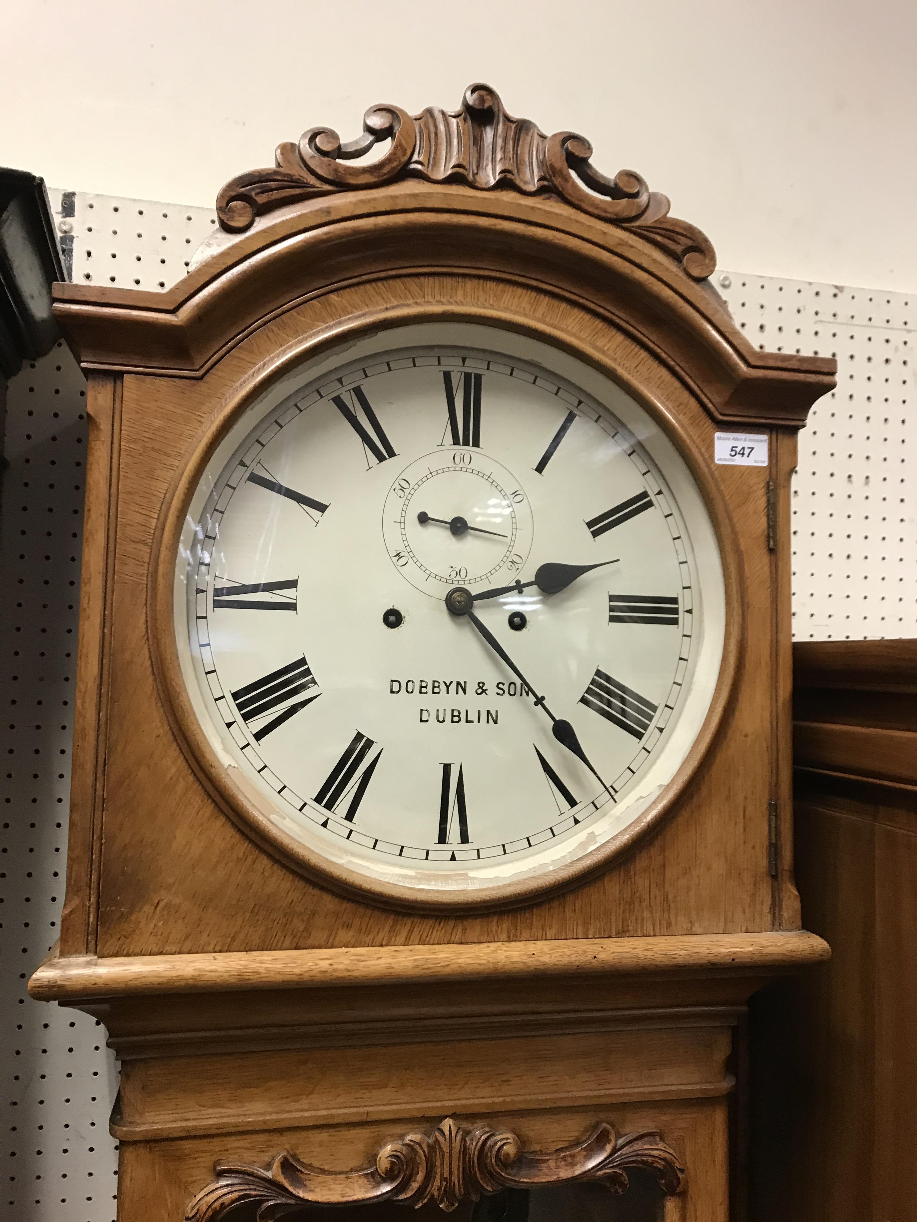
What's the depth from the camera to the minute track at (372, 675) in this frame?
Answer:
0.654 m
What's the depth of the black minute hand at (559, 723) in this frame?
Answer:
0.678 m
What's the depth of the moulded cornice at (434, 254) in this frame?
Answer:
0.657 m
